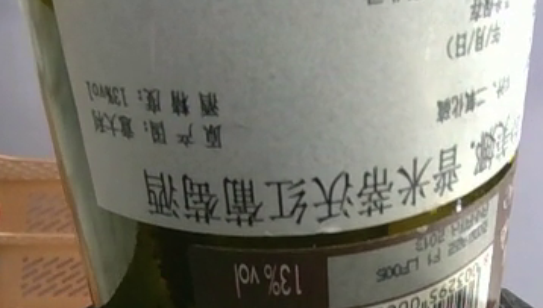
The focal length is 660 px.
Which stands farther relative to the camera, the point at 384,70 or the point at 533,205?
the point at 533,205

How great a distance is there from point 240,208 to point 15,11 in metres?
0.913

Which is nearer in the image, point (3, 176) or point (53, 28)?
point (53, 28)

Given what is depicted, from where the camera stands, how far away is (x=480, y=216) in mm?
86

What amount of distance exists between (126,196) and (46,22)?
23 mm

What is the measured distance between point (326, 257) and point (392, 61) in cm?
2.4

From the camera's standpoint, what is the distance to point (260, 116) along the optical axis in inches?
2.85

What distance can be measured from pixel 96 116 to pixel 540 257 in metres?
0.805

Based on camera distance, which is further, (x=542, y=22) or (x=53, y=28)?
(x=542, y=22)

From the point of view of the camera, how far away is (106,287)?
0.097 m

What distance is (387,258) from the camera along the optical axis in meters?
0.080

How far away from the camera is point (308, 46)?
6.9 cm

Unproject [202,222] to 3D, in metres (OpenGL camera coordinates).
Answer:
(-0.008, -0.008, -0.079)

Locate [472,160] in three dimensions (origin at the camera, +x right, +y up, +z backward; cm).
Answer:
(2.6, -0.1, -8.1)

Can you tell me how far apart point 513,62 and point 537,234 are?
0.782m

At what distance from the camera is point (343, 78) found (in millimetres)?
71

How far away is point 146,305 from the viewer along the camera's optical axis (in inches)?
3.57

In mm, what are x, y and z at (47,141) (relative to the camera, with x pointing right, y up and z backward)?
(-292, 14, -900)

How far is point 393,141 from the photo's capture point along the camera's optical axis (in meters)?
0.075

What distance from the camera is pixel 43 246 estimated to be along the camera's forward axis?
82.8 centimetres
